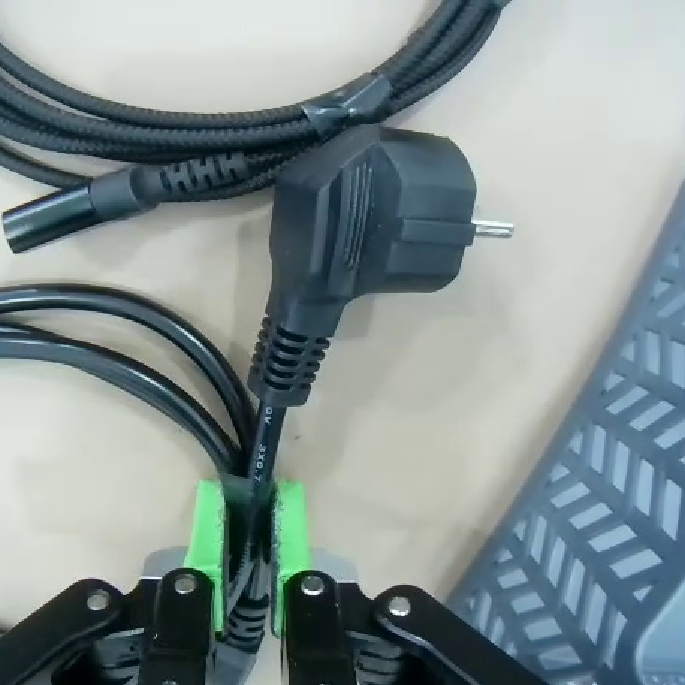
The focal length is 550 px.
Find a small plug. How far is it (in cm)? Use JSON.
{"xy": [374, 208], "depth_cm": 9.9}
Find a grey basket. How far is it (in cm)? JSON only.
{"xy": [622, 576], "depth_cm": 11.3}
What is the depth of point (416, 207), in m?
0.097
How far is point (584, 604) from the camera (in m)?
0.120
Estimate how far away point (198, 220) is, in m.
0.131
